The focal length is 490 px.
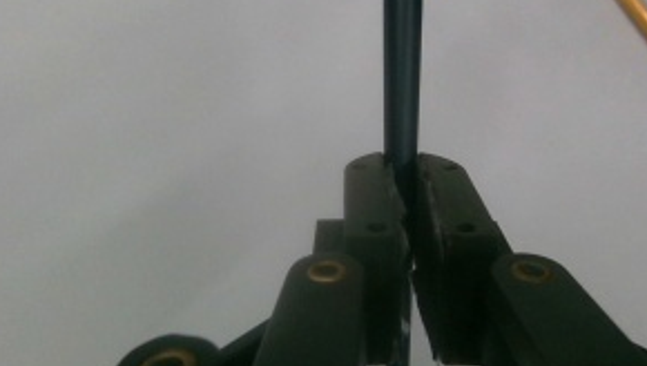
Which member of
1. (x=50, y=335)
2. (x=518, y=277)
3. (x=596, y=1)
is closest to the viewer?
(x=518, y=277)

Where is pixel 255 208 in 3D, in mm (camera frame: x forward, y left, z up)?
(171, 23, -9)

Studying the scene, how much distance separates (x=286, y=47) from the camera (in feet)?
0.649

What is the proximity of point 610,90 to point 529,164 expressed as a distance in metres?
0.060

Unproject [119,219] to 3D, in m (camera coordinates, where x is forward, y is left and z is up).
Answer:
(0.165, 0.067, -0.012)

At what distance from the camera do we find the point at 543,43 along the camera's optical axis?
213 mm

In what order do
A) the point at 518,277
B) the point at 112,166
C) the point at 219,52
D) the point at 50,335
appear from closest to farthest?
the point at 518,277 < the point at 50,335 < the point at 112,166 < the point at 219,52

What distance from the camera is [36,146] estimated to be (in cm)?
17.2

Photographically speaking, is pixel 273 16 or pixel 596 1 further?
pixel 596 1

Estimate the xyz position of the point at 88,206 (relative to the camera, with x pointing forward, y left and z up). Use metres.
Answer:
(0.166, 0.078, -0.008)

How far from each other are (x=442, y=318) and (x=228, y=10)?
0.167 m

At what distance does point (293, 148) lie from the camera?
18.1 centimetres

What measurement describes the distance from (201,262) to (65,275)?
0.041 meters

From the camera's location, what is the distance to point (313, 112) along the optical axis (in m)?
0.188

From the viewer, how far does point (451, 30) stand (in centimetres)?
21.0

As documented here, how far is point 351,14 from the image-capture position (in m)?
0.208

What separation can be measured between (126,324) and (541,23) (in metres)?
0.210

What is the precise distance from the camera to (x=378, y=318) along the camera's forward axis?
75 millimetres

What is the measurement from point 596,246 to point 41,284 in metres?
0.192

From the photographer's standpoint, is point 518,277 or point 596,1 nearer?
point 518,277

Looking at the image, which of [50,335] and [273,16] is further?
[273,16]

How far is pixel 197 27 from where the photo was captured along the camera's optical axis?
197mm

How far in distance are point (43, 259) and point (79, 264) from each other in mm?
11
